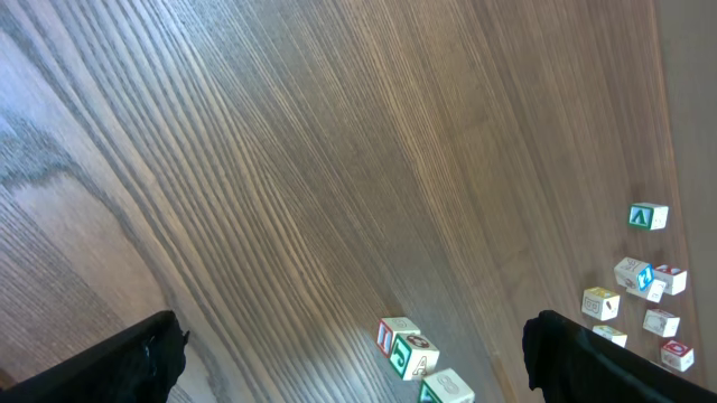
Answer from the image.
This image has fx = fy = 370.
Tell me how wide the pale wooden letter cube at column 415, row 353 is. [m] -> Close to 0.039 m.
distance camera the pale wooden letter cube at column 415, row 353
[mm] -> 311 mm, roughly.
